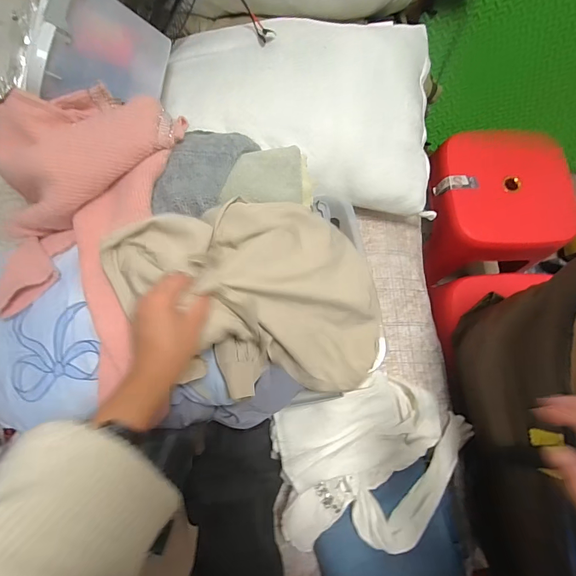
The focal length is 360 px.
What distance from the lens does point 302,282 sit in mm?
464

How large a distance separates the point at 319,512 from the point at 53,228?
1.942 feet

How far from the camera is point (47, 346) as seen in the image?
47.9 centimetres

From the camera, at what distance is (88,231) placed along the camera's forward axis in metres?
0.49

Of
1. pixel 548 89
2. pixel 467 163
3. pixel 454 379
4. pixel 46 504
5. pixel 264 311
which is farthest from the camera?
pixel 548 89

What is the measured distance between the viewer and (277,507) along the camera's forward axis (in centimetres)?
62.5

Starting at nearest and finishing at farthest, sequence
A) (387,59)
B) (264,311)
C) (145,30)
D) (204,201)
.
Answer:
(264,311) < (204,201) < (145,30) < (387,59)

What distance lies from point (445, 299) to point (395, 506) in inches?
16.45

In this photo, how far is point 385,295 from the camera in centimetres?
72.9

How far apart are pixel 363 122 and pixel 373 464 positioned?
592mm

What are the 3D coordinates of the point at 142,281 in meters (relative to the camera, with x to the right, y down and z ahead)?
(-0.176, -0.008, 0.434)

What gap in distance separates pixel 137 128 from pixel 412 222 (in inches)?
21.96

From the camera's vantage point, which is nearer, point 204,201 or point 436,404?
point 204,201

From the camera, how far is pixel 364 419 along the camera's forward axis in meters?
0.60

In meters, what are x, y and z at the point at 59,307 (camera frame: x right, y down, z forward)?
(-0.309, 0.027, 0.488)

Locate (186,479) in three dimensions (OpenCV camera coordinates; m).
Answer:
(-0.165, 0.312, 0.587)

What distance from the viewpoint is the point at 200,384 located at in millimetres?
486

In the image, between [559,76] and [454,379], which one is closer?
[454,379]

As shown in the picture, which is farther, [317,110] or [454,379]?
[454,379]

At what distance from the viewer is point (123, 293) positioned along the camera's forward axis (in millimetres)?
462

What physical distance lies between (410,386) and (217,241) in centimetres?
42.8

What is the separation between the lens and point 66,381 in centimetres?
47.5

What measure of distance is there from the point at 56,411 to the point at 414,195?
2.225ft
